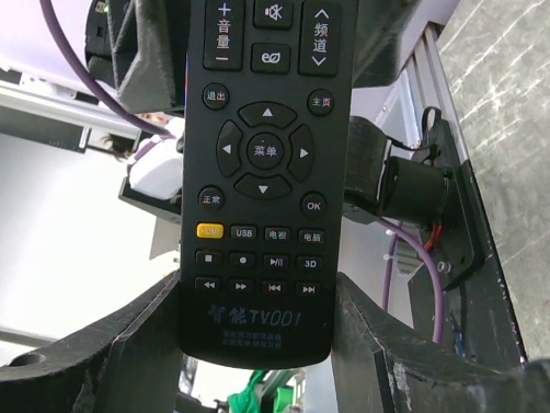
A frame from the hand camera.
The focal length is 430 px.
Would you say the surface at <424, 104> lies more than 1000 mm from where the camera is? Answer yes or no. no
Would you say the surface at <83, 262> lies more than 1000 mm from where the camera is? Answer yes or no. yes
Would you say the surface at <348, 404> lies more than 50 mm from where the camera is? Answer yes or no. yes
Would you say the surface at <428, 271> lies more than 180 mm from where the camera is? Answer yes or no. yes
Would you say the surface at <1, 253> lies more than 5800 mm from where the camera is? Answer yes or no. no
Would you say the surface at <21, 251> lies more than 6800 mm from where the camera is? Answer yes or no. no
